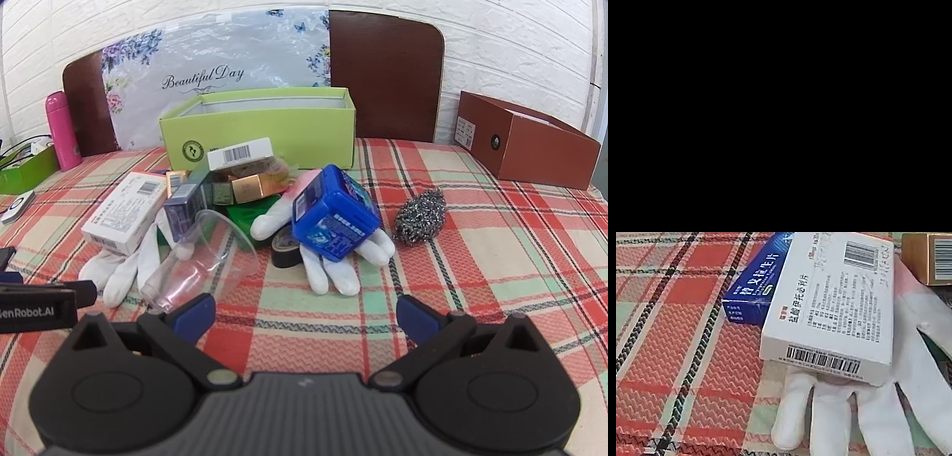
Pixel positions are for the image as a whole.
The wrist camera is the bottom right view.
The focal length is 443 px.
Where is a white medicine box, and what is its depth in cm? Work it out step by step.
Position in the image: (834, 297)
Endpoints: (776, 286), (893, 315)
Apparent span = √((893 - 776)² + (315 - 286)²) = 121 px
Physical span ≈ 6.6 cm
Depth = focal length × physical span / apparent span = 443 × 6.6 / 121 = 24.2 cm
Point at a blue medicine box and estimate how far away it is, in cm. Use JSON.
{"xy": [758, 281], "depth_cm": 28.8}
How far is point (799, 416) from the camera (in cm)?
21.4
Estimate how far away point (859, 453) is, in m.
0.208
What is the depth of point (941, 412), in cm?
21.3
